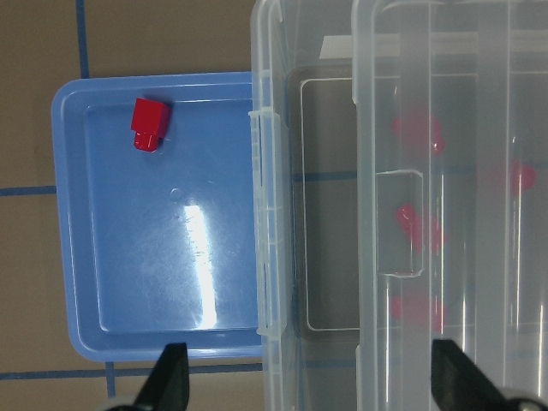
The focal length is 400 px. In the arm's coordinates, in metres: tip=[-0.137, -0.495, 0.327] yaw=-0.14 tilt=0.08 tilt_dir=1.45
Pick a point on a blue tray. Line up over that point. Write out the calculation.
Blue tray: at (157, 224)
Spot straight below the gripper: (289, 247)
Gap right in the picture ~ -0.163 m
Gap up in the picture ~ 0.027 m
Picture right, in the arm's axes = (cos(yaw), sin(yaw)) = (cos(-0.14), sin(-0.14)) = (0.990, -0.140)
Picture up, in the arm's axes = (-sin(yaw), cos(yaw)) = (0.140, 0.990)
Move = gap right * picture right + gap up * picture up = -0.163 * (0.990, -0.140) + 0.027 * (0.140, 0.990) = (-0.158, 0.050) m
Goal = tip + move = (-0.137, -0.495) + (-0.158, 0.050) = (-0.295, -0.445) m
Length of the move = sqrt((-0.158)**2 + 0.050**2) = 0.166 m
Lined up already (within 0.02 m)? 0.166 >= 0.02, so no
